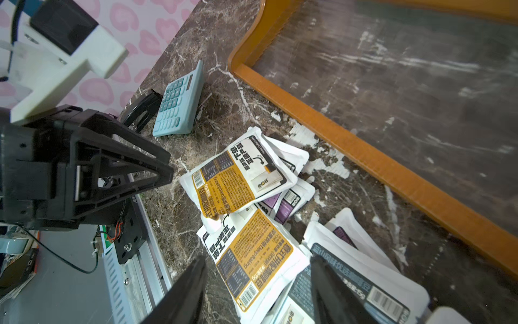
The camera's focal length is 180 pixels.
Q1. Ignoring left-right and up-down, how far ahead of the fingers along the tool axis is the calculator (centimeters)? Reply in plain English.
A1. The calculator: 29.4 cm.

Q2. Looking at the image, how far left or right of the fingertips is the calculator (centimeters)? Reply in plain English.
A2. Should be 14.7 cm to the left.

